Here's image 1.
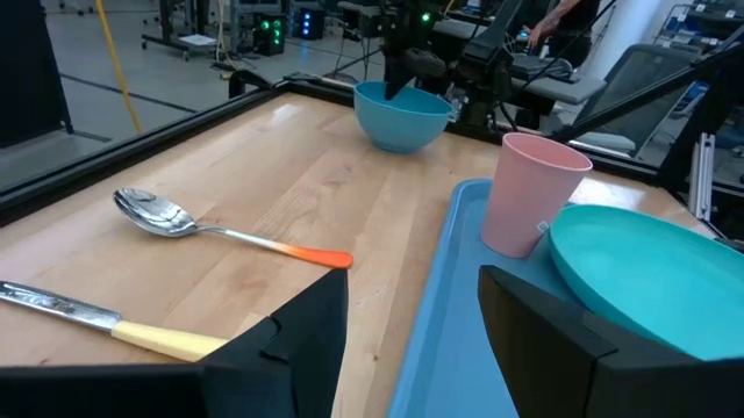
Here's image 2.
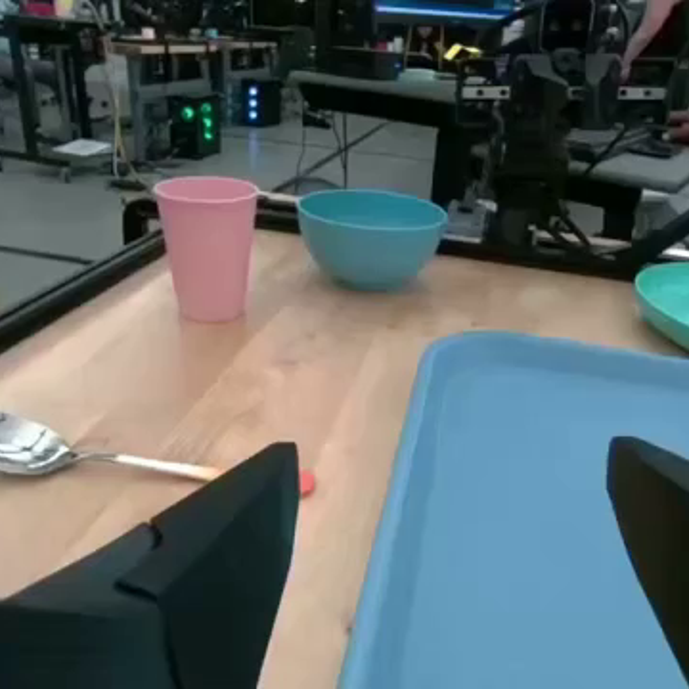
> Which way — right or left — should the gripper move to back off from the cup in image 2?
right
